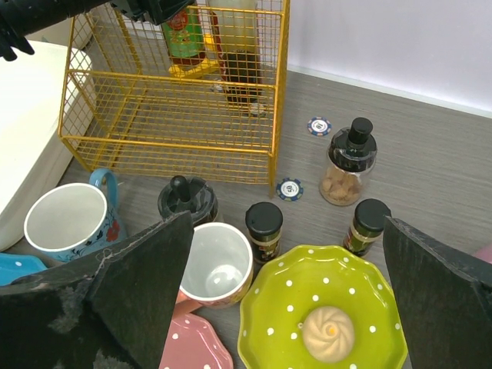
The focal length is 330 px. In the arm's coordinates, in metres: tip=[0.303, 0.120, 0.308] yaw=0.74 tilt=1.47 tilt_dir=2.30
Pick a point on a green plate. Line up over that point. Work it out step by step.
Green plate: pixel (280, 307)
Where the gripper would land: (283, 336)
Gap right in the image: about -0.004 m
Gap up in the image: about 0.033 m
Image right, in the arm's axes = (cos(yaw), sin(yaw)) = (cos(0.74), sin(0.74)) = (0.738, 0.674)
Image up, in the arm's axes = (-sin(yaw), cos(yaw)) = (-0.674, 0.738)
Move = gap right * image right + gap up * image up = -0.004 * (0.738, 0.674) + 0.033 * (-0.674, 0.738) = (-0.025, 0.022) m
New position = tip + move = (0.303, 0.120) + (-0.025, 0.022) = (0.278, 0.142) m
Length of the move = sqrt((-0.025)^2 + 0.022^2) = 0.033 m
Lined up before the move (within 0.02 m)? 0.033 >= 0.02, so no
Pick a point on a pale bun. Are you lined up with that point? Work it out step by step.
Pale bun: pixel (328, 333)
Where the gripper would land: (283, 336)
Gap right in the image: about 0.049 m
Gap up in the image: about -0.001 m
Image right, in the arm's axes = (cos(yaw), sin(yaw)) = (cos(0.74), sin(0.74)) = (0.738, 0.674)
Image up, in the arm's axes = (-sin(yaw), cos(yaw)) = (-0.674, 0.738)
Move = gap right * image right + gap up * image up = 0.049 * (0.738, 0.674) + (-0.001) * (-0.674, 0.738) = (0.037, 0.032) m
New position = tip + move = (0.303, 0.120) + (0.037, 0.032) = (0.340, 0.152) m
Length of the move = sqrt(0.037^2 + 0.032^2) = 0.049 m
Lined up (within 0.02 m)? 0.049 >= 0.02, so no
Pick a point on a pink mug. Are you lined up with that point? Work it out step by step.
Pink mug: pixel (214, 265)
Where the gripper would land: (283, 336)
Gap right in the image: about -0.087 m
Gap up in the image: about 0.081 m
Image right, in the arm's axes = (cos(yaw), sin(yaw)) = (cos(0.74), sin(0.74)) = (0.738, 0.674)
Image up, in the arm's axes = (-sin(yaw), cos(yaw)) = (-0.674, 0.738)
Move = gap right * image right + gap up * image up = -0.087 * (0.738, 0.674) + 0.081 * (-0.674, 0.738) = (-0.119, 0.001) m
New position = tip + move = (0.303, 0.120) + (-0.119, 0.001) = (0.184, 0.121) m
Length of the move = sqrt((-0.119)^2 + 0.001^2) = 0.119 m
Lined up (within 0.02 m)? 0.119 >= 0.02, so no
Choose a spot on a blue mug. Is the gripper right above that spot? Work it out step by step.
Blue mug: pixel (68, 223)
Where the gripper would land: (283, 336)
Gap right in the image: about -0.255 m
Gap up in the image: about 0.111 m
Image right, in the arm's axes = (cos(yaw), sin(yaw)) = (cos(0.74), sin(0.74)) = (0.738, 0.674)
Image up, in the arm's axes = (-sin(yaw), cos(yaw)) = (-0.674, 0.738)
Move = gap right * image right + gap up * image up = -0.255 * (0.738, 0.674) + 0.111 * (-0.674, 0.738) = (-0.263, -0.090) m
New position = tip + move = (0.303, 0.120) + (-0.263, -0.090) = (0.040, 0.030) m
Length of the move = sqrt((-0.263)^2 + (-0.090)^2) = 0.278 m
Lined up (within 0.02 m)? 0.278 >= 0.02, so no
